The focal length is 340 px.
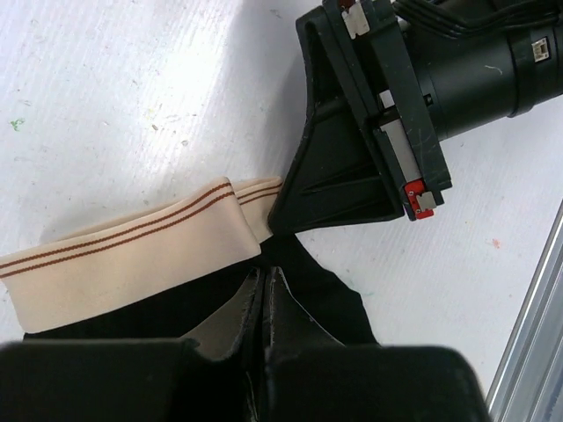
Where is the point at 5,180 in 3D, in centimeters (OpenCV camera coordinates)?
(-15.0, -1.8, 18.1)

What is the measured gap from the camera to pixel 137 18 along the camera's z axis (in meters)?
0.189

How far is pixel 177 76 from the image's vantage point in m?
0.197

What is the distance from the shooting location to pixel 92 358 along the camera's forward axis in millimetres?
32

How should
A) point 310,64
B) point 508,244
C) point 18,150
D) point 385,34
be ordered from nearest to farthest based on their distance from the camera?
1. point 385,34
2. point 310,64
3. point 18,150
4. point 508,244

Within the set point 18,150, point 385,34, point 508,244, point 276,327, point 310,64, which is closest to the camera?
point 276,327

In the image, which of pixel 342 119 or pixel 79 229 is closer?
pixel 342 119

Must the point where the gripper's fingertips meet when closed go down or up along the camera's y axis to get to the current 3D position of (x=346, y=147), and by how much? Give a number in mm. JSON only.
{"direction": "up", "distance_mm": 56}

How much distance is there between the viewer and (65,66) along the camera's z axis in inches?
7.20

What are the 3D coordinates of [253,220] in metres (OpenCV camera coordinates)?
(-0.021, 0.004, 0.211)

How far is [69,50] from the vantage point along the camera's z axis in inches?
7.19

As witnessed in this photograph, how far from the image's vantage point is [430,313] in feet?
0.848

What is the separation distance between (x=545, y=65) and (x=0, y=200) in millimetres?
258

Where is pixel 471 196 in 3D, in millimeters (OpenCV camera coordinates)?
(139, -13, 257)

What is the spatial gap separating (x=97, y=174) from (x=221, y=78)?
9.0 centimetres

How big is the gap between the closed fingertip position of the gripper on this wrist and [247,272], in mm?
62

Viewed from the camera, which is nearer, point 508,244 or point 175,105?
point 175,105

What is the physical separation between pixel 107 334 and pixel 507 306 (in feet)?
0.962

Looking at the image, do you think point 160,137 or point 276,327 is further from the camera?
point 160,137

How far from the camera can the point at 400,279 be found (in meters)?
0.249

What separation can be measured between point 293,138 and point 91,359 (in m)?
0.197

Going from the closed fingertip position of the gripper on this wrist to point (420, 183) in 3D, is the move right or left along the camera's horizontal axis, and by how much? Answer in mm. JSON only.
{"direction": "right", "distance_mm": 65}

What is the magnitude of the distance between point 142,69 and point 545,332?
1.192ft

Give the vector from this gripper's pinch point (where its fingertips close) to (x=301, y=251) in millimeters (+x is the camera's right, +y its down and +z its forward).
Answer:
(17, 0, 75)

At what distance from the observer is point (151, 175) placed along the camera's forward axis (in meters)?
0.198

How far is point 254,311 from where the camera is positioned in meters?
0.093

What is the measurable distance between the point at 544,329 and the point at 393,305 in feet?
0.484
